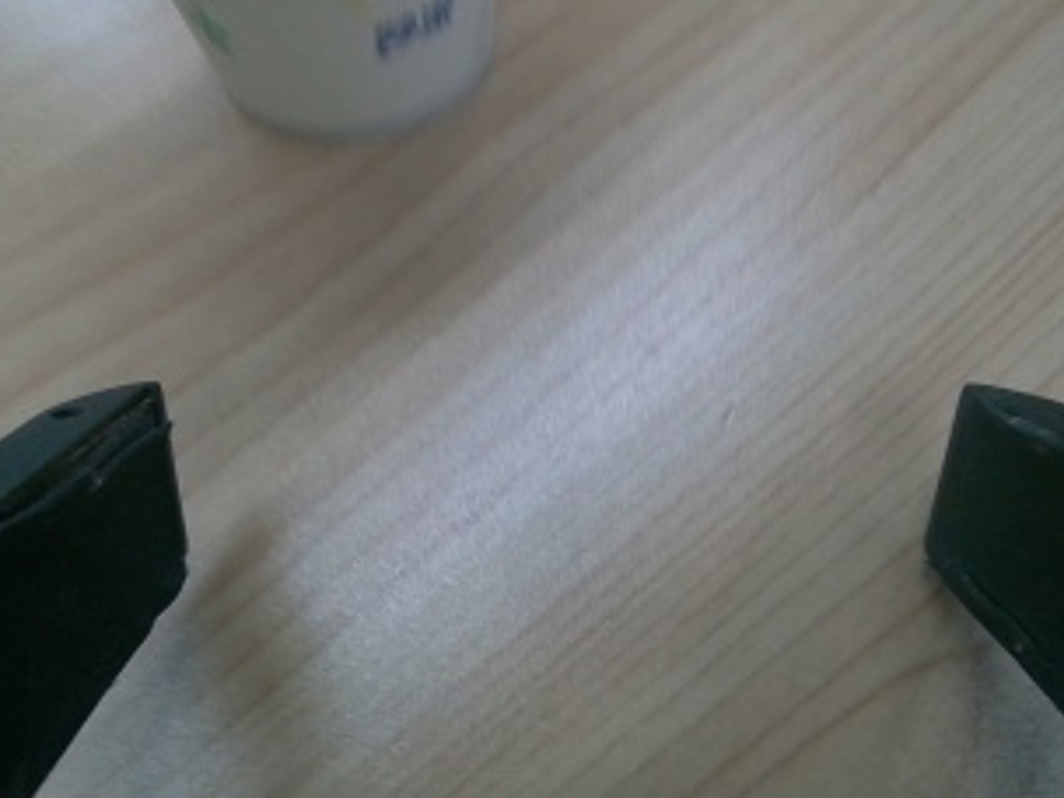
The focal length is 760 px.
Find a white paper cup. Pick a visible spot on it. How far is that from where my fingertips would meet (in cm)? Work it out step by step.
Where the fingertips would meet: at (572, 470), depth ≈ 11.4 cm
White paper cup: at (341, 68), depth ≈ 11.8 cm
Forward = object depth - fingertip depth = 11.8 - 11.4 = 0.4 cm
Right of the fingertips ≈ -3.5 cm
Down from the fingertips ≈ -6.2 cm
Total distance = √(forward² + right² + down²) = √(0.4² + (-3.5)² + (-6.2)²) = 7.1 cm
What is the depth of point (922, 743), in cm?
8.9
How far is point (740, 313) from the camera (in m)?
0.11
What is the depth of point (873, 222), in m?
0.12
